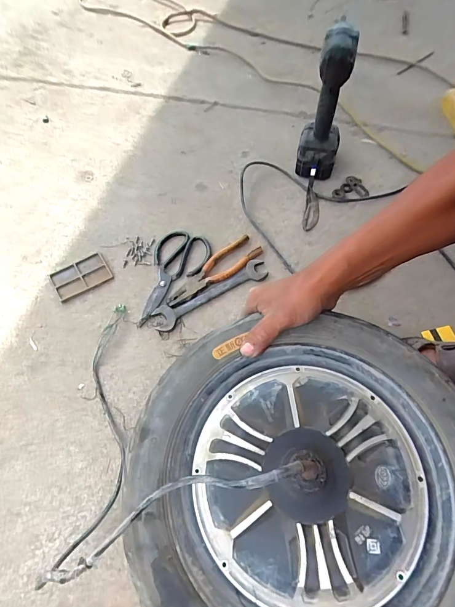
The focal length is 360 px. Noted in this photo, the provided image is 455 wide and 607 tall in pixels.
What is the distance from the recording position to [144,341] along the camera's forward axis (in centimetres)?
57.2

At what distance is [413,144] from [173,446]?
0.763 meters

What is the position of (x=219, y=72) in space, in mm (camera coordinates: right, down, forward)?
(-17, -516, 795)

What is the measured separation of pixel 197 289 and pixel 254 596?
414 mm

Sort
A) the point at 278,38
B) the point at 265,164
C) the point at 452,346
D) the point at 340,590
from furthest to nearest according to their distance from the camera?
the point at 278,38 > the point at 265,164 > the point at 452,346 > the point at 340,590

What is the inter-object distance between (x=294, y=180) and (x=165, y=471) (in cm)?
58.6

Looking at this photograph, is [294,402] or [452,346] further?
[452,346]

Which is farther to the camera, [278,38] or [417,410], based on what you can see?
[278,38]

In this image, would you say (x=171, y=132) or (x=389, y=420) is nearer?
(x=389, y=420)

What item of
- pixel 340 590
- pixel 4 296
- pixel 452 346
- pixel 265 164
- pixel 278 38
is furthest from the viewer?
pixel 278 38

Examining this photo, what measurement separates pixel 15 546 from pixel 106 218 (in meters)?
0.521

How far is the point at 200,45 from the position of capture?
2.614 ft

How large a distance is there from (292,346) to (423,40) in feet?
3.192

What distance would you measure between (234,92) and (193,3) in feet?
0.676

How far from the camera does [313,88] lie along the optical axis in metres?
0.782

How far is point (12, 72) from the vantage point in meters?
0.800

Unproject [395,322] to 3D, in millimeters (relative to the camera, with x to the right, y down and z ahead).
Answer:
(271, 31, 573)

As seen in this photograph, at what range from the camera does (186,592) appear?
30.4 cm

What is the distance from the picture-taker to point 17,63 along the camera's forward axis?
2.628 feet

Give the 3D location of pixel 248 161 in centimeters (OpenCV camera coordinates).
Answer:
(4.2, -29.0, 72.6)

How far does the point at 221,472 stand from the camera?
336mm

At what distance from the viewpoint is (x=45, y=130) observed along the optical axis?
76.6 cm

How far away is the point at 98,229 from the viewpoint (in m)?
0.668
